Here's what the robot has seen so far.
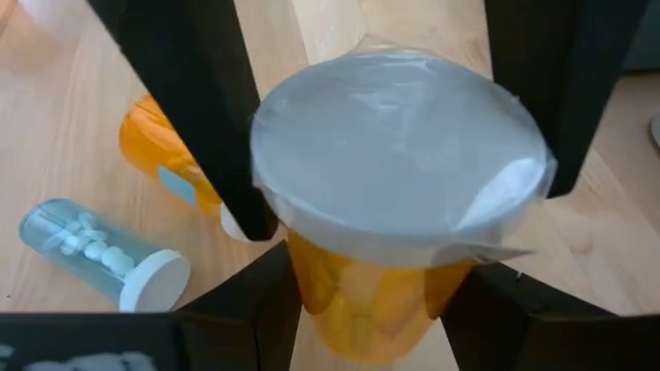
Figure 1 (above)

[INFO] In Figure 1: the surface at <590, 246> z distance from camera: 15.1 cm.
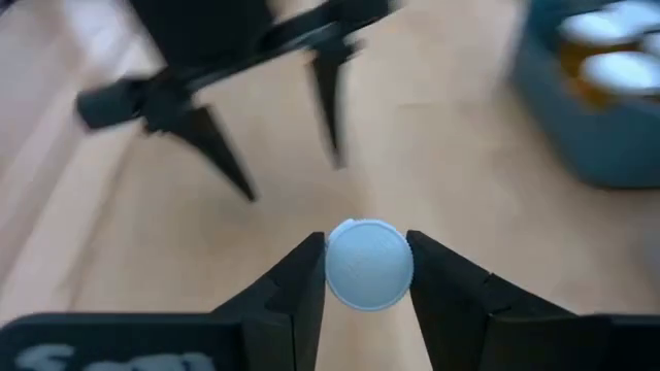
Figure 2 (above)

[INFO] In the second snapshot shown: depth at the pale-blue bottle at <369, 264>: 9.7 cm.
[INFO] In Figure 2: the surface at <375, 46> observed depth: 38.5 cm.
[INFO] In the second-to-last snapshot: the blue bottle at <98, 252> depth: 12.3 cm.
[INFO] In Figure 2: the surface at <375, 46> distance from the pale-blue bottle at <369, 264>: 34.5 cm.
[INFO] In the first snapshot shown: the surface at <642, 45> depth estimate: 18.8 cm.
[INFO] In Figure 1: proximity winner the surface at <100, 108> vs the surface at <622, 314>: The surface at <622, 314>.
